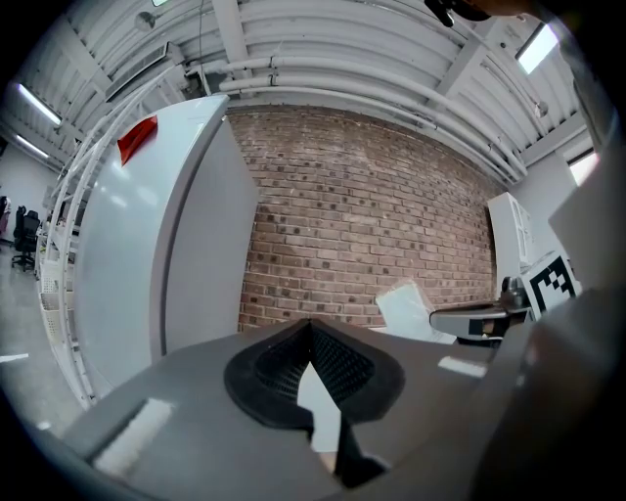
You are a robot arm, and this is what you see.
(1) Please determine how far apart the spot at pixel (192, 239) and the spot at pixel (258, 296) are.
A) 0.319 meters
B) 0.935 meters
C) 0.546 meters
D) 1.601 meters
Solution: C) 0.546 meters
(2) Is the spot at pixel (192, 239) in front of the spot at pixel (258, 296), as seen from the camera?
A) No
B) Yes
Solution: B) Yes
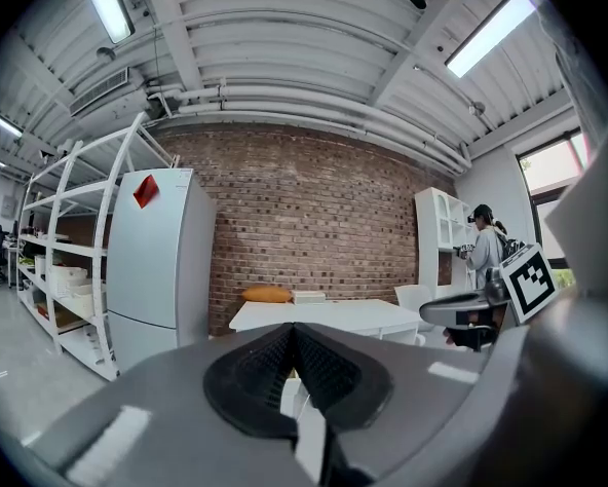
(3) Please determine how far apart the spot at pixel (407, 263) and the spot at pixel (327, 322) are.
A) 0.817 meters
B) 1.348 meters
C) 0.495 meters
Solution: B) 1.348 meters
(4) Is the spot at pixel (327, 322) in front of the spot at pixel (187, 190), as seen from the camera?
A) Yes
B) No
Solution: B) No
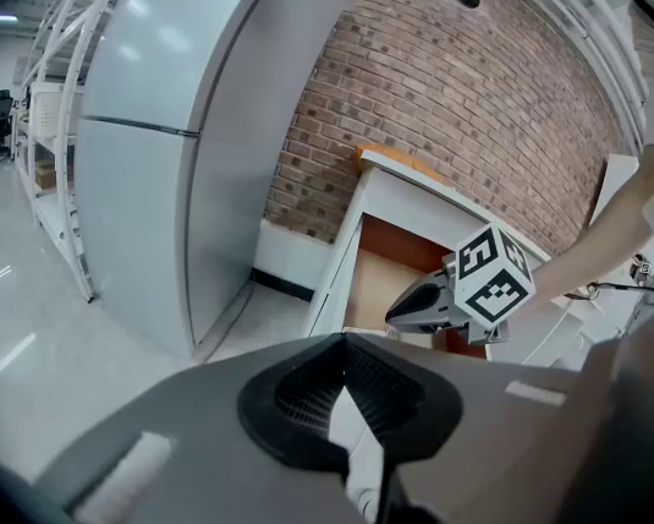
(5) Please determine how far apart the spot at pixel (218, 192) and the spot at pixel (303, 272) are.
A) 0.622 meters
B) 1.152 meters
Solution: A) 0.622 meters
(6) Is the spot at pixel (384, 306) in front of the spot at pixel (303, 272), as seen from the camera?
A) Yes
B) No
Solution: A) Yes
